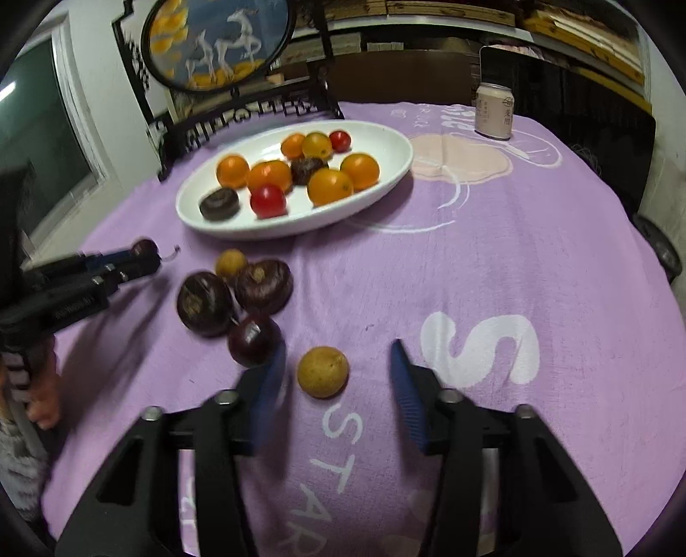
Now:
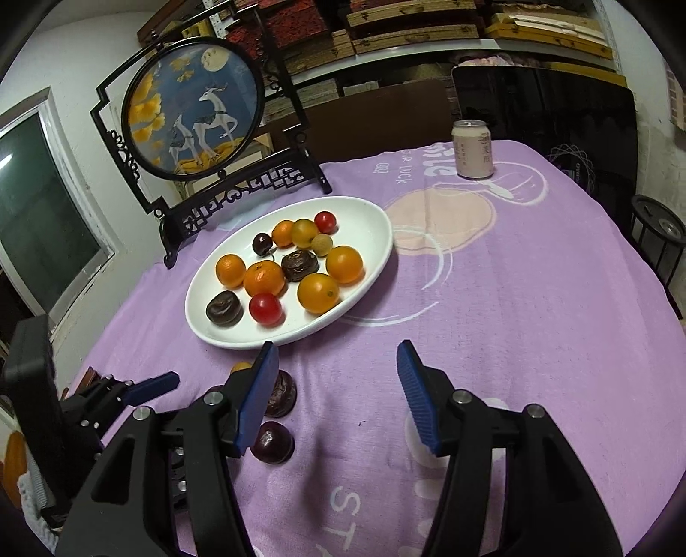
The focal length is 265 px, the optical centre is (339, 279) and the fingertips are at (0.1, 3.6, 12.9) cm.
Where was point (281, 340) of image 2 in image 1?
[281, 230]
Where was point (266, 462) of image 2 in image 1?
[248, 366]
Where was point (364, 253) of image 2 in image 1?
[381, 164]
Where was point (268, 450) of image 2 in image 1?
[251, 349]
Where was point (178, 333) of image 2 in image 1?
[164, 232]
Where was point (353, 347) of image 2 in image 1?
[363, 248]
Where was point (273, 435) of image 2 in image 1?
[260, 327]
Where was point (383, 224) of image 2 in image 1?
[402, 145]
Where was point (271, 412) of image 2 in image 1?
[261, 305]
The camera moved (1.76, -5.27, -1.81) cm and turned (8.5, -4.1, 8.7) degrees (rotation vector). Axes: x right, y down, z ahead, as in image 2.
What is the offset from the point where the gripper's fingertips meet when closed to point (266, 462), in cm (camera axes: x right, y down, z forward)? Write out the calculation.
In image 1: (248, 366)
Lens distortion: too large to triangulate
Estimated depth ≈ 14.4 cm
Right of the camera ≈ -5.0 cm
Down from the camera ≈ 12.5 cm
From the fingertips = (right, down, depth) - fingertips = (-5.0, 12.5, 14.4) - (0.1, 3.6, 12.9) = (-5.1, 8.9, 1.5) cm
If I closed now, would that point be between the fingertips? no
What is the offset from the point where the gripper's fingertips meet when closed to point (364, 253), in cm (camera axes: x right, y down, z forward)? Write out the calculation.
In image 1: (381, 164)
Lens distortion: too large to triangulate
Estimated depth ≈ 28.5 cm
Right of the camera = (x - centre x) × depth / focal length = (364 - 339) × 28.5 / 265 = 2.7 cm
Down from the camera = (y - centre y) × depth / focal length = (253 - 279) × 28.5 / 265 = -2.8 cm
From the fingertips = (right, down, depth) - fingertips = (2.7, -2.8, 28.5) - (0.1, 3.6, 12.9) = (2.6, -6.4, 15.6) cm
If I closed now, would that point be between the fingertips? no
